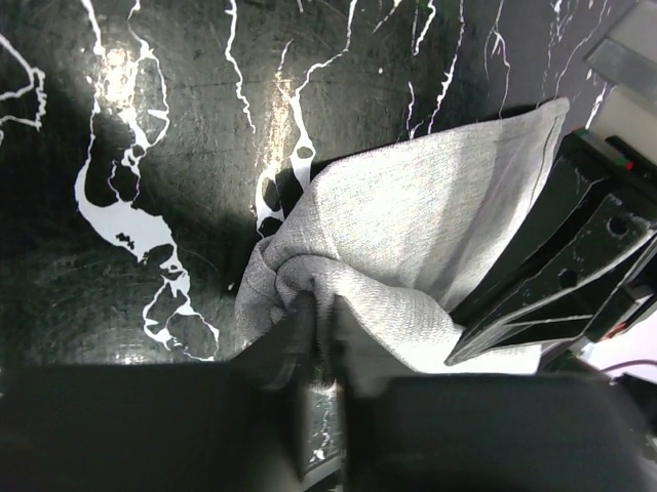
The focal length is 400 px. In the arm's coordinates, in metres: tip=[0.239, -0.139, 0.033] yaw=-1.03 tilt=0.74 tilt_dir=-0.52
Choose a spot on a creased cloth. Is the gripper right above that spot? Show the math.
Creased cloth: pixel (402, 226)
Spot straight below the gripper: (324, 301)
Gap right in the picture ≈ 0.066 m
Gap up in the picture ≈ 0.003 m
Picture right, in the arm's axes = (cos(yaw), sin(yaw)) = (cos(-1.03), sin(-1.03)) = (0.515, -0.857)
Picture up, in the arm's axes = (-sin(yaw), cos(yaw)) = (0.857, 0.515)
Move = gap right × picture right + gap up × picture up = 0.066 × (0.515, -0.857) + 0.003 × (0.857, 0.515) = (0.037, -0.055) m
New position = tip + move = (0.239, -0.139) + (0.037, -0.055) = (0.276, -0.194) m
Distance to move = √(0.037² + (-0.055)²) = 0.066 m
Lined up (within 0.02 m)? 0.066 ≥ 0.02, so no
